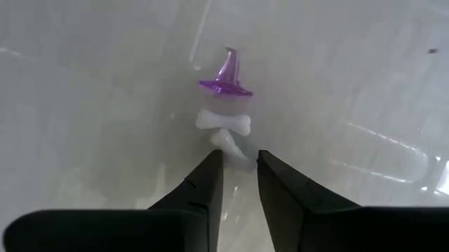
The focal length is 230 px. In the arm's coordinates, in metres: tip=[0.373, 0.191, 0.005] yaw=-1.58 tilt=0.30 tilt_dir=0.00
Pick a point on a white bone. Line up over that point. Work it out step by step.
White bone: at (229, 143)
Spot straight below the gripper: (245, 163)
Gap right in the picture: about -0.007 m
Gap up in the picture: about 0.010 m
Picture right, in the arm's axes = (cos(yaw), sin(yaw)) = (cos(-1.58), sin(-1.58)) = (-0.009, -1.000)
Picture up, in the arm's axes = (-sin(yaw), cos(yaw)) = (1.000, -0.009)
Move = gap right * picture right + gap up * picture up = -0.007 * (-0.009, -1.000) + 0.010 * (1.000, -0.009) = (0.010, 0.007) m
New position = tip + move = (0.373, 0.191) + (0.010, 0.007) = (0.383, 0.198) m
Distance to move = sqrt(0.010^2 + 0.007^2) = 0.012 m
Lined up before the move (within 0.02 m)? 0.012 < 0.02, so yes
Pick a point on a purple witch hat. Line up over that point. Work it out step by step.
Purple witch hat: at (227, 75)
Spot straight below the gripper: (245, 163)
Gap right in the picture: about -0.008 m
Gap up in the picture: about 0.042 m
Picture right, in the arm's axes = (cos(yaw), sin(yaw)) = (cos(-1.58), sin(-1.58)) = (-0.009, -1.000)
Picture up, in the arm's axes = (-sin(yaw), cos(yaw)) = (1.000, -0.009)
Move = gap right * picture right + gap up * picture up = -0.008 * (-0.009, -1.000) + 0.042 * (1.000, -0.009) = (0.042, 0.008) m
New position = tip + move = (0.373, 0.191) + (0.042, 0.008) = (0.415, 0.199) m
Distance to move = sqrt(0.042^2 + 0.008^2) = 0.043 m
Lined up before the move (within 0.02 m)? 0.043 >= 0.02, so no
